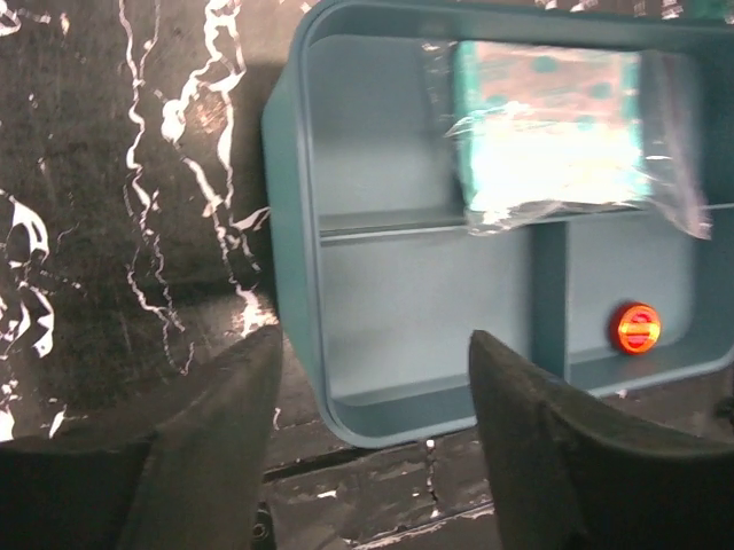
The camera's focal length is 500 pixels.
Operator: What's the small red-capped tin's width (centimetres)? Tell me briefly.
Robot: About 2.6 cm across.
